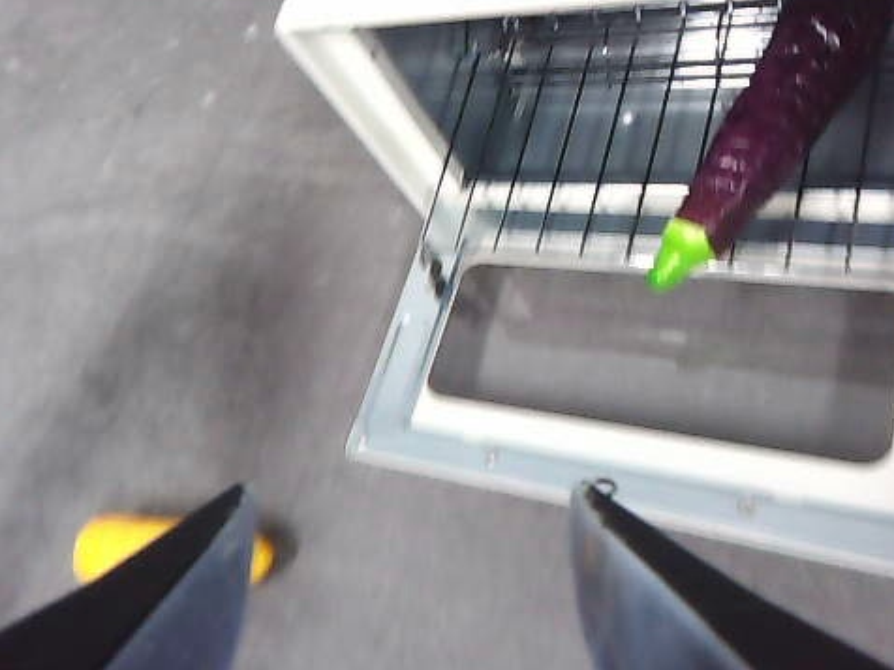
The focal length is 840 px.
**Question:** Compute the lateral displacement of the dark purple eggplant at x=780, y=111 from the center of the fingertips. Answer in a sentence.
**Answer:** The lateral move that lines the hand up with the dark purple eggplant at x=780, y=111 is 14.8 cm to the right.

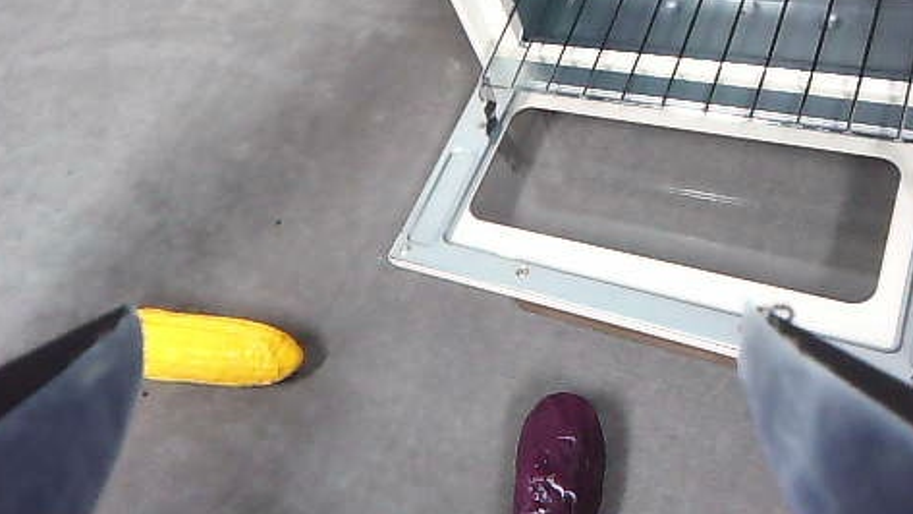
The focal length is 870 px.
**Question:** Compute the lateral displacement of the eggplant at x=554, y=482 from the center of the fingertips. Answer in a sentence.
**Answer:** The lateral move that lines the hand up with the eggplant at x=554, y=482 is 4.8 cm to the right.

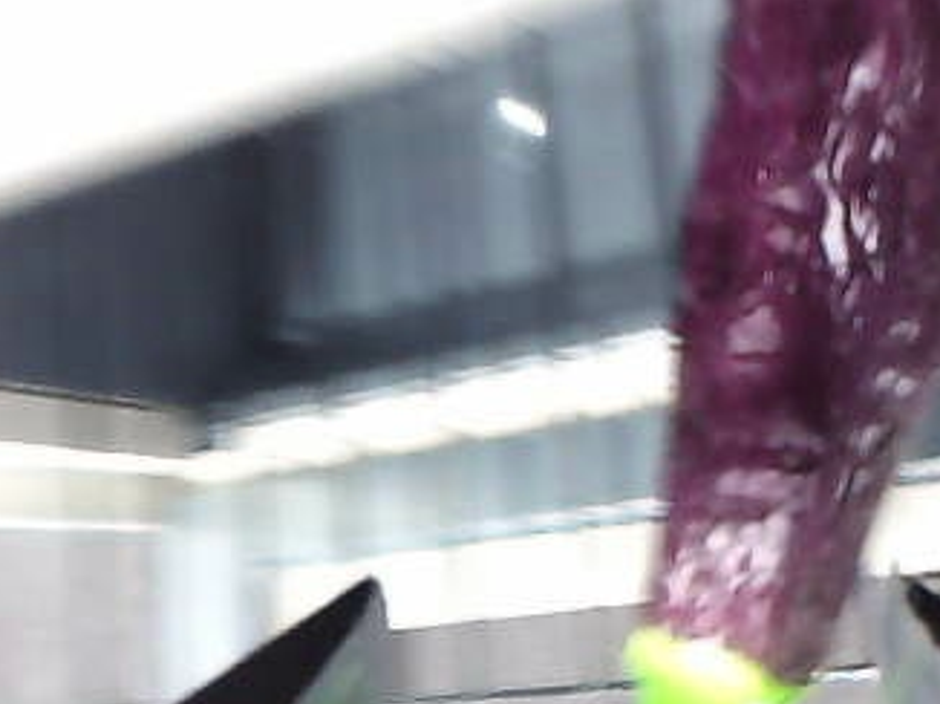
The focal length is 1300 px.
**Question:** Compute the lateral displacement of the eggplant at x=840, y=289 from the center of the fingertips. Answer in a sentence.
**Answer:** The lateral move that lines the hand up with the eggplant at x=840, y=289 is 2.3 cm to the right.

